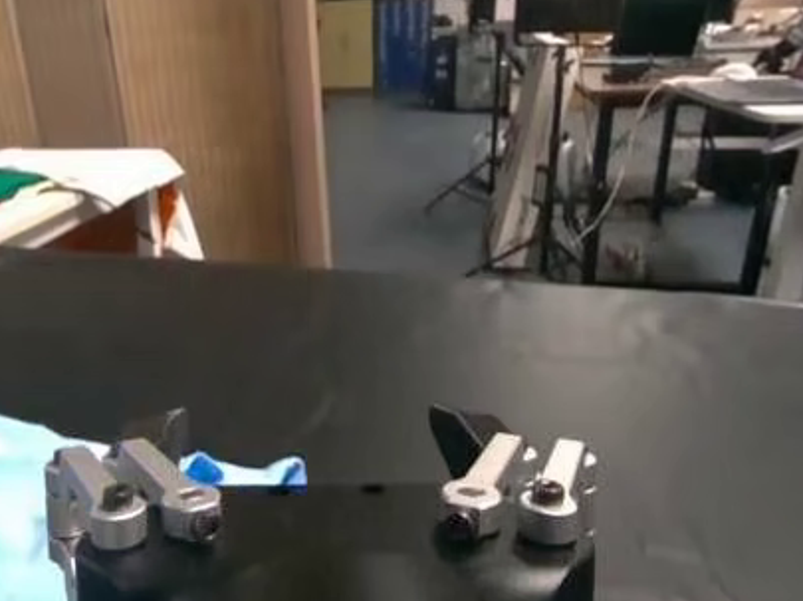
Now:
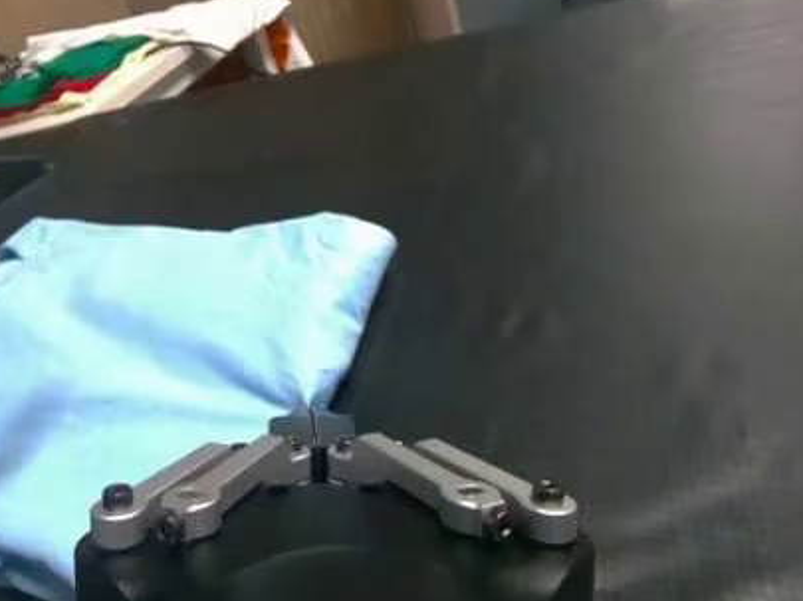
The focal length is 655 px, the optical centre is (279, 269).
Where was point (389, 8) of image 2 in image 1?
[274, 187]
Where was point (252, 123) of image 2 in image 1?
[119, 302]
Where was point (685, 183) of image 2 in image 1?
[420, 452]
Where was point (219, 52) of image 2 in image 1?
[107, 206]
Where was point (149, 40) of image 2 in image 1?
[45, 180]
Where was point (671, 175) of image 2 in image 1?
[413, 443]
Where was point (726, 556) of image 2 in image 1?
out of view
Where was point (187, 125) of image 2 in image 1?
[60, 285]
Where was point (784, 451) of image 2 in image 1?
out of view
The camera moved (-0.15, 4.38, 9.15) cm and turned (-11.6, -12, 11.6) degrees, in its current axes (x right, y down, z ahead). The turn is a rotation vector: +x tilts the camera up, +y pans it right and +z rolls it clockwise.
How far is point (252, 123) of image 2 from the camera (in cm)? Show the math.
Match in image 1: (119, 302)
Lens distortion: small
Corrected for the turn = (119, 302) rotated by (11.6, 12, -11.6) degrees = (255, 187)
Shift in y = 187 − 123 = 64 px
Pixels from centre = 187 − 269 = -82 px
Depth = (focal length × move down − pixels from centre × move ahead) / shift = (655 × 4.38 − (-82) × 9.15) / 64 = (2868.9 − (-750.3)) / 64 = 3619.2 / 64 = 56.5 cm
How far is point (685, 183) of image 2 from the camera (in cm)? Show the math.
Match in image 1: (420, 452)
Lens distortion: small
Corrected for the turn = (420, 452) rotated by (11.6, 12, -11.6) degrees = (588, 276)
Shift in x = 588 − 685 = -97 px
Pixels from centre = 588 − 279 = 309 px
Depth = (focal length × move right − pixels from centre × move ahead) / shift = (655 × (-0.15) − 309 × 9.15) / (-97) = (-98.25 − 2827.35) / (-97) = -2925.6 / (-97) = 30.2 cm
